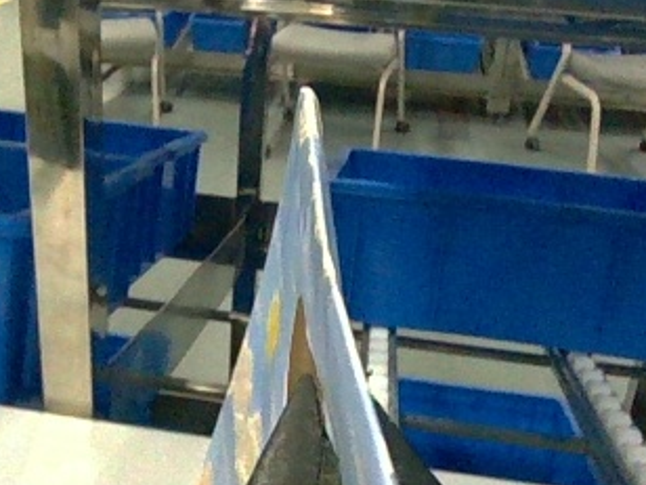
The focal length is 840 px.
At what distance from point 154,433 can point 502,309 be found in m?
0.531

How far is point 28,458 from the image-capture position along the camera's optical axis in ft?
1.838

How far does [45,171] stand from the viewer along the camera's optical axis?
0.530m

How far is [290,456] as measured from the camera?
0.081m

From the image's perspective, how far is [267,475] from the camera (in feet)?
0.258

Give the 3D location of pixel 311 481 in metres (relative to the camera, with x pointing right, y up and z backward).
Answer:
(-0.001, -0.022, -0.079)

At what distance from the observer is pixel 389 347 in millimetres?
975

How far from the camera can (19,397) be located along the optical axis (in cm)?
70.0

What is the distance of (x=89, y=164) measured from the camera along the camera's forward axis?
21.06 inches

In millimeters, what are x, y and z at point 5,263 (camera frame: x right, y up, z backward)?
(-251, -17, -649)

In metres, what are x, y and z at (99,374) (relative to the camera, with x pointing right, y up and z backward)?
(-0.162, -0.096, -0.604)

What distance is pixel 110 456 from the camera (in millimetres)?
570

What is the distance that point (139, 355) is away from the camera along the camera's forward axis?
2.460ft
